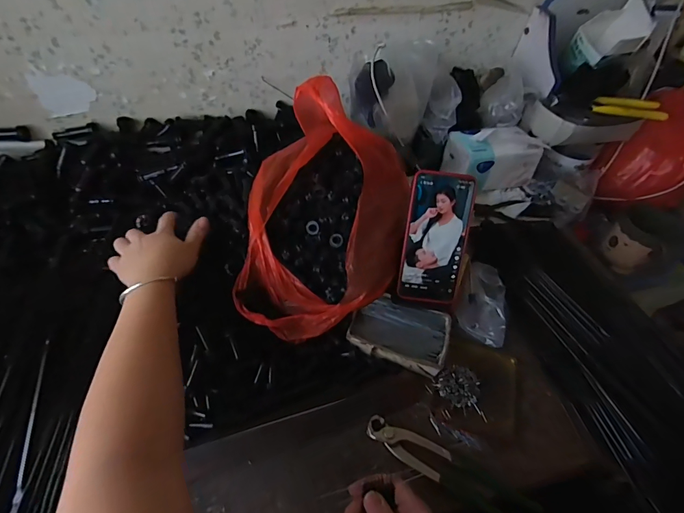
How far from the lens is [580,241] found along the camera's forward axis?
693mm

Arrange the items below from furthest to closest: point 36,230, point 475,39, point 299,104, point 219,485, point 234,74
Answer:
point 475,39, point 234,74, point 36,230, point 299,104, point 219,485

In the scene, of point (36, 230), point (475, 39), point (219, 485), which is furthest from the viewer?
point (475, 39)

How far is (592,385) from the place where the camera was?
46.3 cm

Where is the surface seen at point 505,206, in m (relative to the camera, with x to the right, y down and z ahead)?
(0.305, -0.094, 0.692)

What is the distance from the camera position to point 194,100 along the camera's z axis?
64.5 cm

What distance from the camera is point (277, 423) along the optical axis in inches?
16.81

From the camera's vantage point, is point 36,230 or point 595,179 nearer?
point 36,230

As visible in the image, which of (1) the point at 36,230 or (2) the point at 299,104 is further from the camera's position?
(1) the point at 36,230

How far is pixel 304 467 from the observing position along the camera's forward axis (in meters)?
0.410

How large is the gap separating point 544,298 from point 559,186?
0.883 feet

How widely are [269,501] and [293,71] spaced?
2.121 feet

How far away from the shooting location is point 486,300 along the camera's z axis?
1.739 ft

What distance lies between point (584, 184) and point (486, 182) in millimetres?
194

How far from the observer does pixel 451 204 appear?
45.9cm

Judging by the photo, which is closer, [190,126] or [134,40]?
[134,40]

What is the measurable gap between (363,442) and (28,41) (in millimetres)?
696

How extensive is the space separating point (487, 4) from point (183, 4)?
0.511 metres

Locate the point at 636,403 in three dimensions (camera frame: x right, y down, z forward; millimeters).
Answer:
(347, 174, 439)

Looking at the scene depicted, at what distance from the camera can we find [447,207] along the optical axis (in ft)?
1.507

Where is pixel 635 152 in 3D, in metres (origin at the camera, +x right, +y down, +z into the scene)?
(0.554, -0.195, 0.701)

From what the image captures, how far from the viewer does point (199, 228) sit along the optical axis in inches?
18.70

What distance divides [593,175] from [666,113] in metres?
0.148
